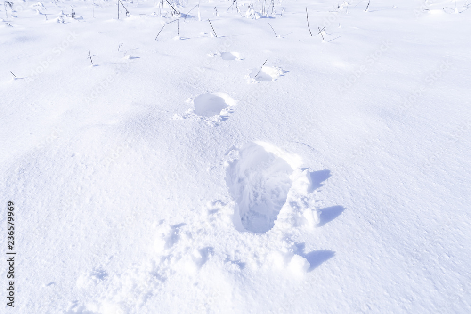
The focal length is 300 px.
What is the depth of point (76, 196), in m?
1.434
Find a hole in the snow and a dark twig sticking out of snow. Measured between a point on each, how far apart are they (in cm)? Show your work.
Hole in the snow: at (209, 105), depth ≈ 208.2 cm
Dark twig sticking out of snow: at (308, 22), depth ≈ 320.0 cm
Gap across the image ≈ 145.1 cm
Depth gap = 320.0 - 208.2 = 111.8 cm
Distance = √(gap across the image² + depth gap²) = √(145.1² + 111.8²) = 183.2 cm
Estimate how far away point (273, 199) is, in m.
1.633
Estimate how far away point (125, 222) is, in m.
1.333
